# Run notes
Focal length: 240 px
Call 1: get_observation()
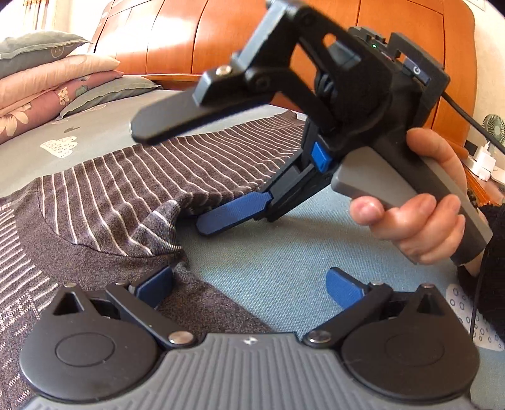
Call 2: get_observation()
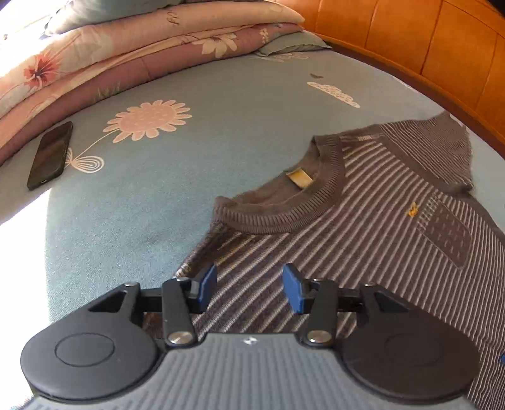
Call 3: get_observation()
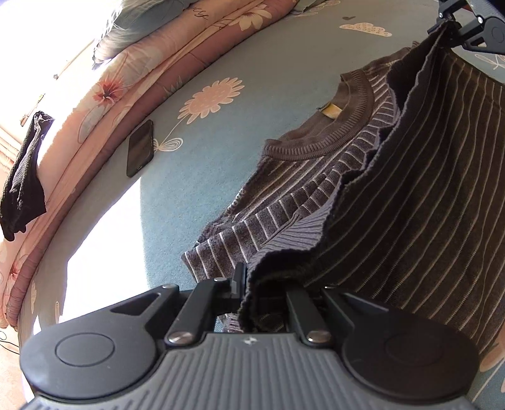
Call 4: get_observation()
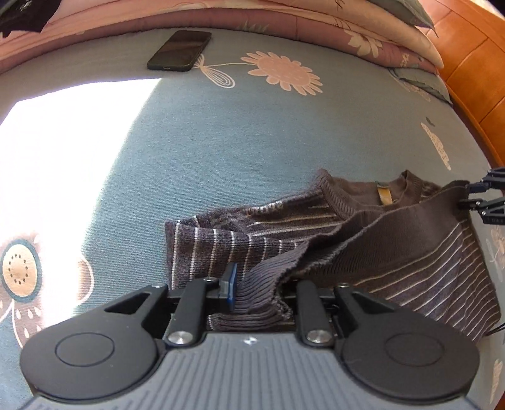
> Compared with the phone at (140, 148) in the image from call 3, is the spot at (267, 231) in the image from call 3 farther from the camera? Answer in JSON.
{"result": false}
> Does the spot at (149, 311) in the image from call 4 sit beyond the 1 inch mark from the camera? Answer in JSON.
{"result": true}
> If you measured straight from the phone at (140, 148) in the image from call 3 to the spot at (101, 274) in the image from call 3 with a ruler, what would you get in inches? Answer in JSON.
{"result_in": 10.9}
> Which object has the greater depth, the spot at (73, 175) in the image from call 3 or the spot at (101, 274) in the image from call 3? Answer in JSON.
{"result": "spot at (73, 175) in the image from call 3"}
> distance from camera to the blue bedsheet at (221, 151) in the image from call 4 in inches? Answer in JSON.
{"result_in": 9.5}
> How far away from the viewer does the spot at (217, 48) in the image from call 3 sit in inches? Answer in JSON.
{"result_in": 21.2}
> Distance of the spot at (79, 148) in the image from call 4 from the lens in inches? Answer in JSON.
{"result_in": 8.0}
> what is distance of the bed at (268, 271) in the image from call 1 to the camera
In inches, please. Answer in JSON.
{"result_in": 6.2}
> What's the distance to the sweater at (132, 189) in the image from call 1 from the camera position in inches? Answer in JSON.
{"result_in": 8.6}
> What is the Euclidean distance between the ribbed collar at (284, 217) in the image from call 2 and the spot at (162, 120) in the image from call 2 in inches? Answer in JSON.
{"result_in": 10.1}
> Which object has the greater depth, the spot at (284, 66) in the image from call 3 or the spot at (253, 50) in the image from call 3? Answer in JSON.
{"result": "spot at (253, 50) in the image from call 3"}
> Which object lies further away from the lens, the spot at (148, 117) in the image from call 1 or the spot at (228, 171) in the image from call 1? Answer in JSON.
{"result": "spot at (228, 171) in the image from call 1"}
